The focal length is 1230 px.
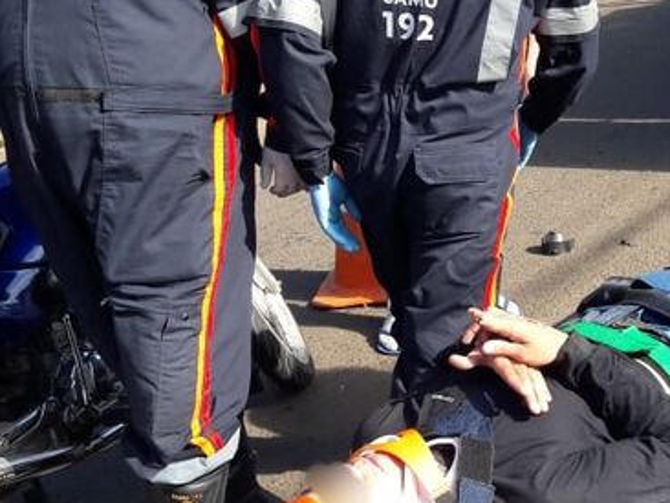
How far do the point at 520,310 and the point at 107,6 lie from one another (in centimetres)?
251

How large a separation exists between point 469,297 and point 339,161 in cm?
49

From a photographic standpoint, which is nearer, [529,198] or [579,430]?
[579,430]

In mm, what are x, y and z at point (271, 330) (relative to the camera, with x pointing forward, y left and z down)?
(4276, 212, 269)

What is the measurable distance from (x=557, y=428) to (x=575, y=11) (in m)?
1.26

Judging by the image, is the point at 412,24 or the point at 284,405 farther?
the point at 284,405

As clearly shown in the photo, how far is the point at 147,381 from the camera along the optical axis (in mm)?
3057

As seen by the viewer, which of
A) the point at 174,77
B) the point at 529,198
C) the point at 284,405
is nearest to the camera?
the point at 174,77

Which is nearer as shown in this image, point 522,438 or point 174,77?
point 522,438

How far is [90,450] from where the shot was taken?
11.6ft

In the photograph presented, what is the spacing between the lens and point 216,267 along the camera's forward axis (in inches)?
123

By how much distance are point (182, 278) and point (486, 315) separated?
0.82 metres

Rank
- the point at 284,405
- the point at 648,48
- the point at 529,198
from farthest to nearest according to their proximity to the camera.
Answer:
the point at 648,48
the point at 529,198
the point at 284,405

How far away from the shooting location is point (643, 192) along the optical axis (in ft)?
19.9

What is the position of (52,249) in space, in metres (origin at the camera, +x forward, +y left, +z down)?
(3.18, 0.70, 0.00)

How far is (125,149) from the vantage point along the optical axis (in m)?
2.94

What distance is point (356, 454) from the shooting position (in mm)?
2447

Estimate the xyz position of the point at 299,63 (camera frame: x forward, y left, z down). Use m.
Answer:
(2.99, 0.08, -0.45)

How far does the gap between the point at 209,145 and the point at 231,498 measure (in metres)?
1.07

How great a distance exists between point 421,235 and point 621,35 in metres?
6.96

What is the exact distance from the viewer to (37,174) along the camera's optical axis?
3043mm

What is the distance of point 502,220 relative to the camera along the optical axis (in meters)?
3.22

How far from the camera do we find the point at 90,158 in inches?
117
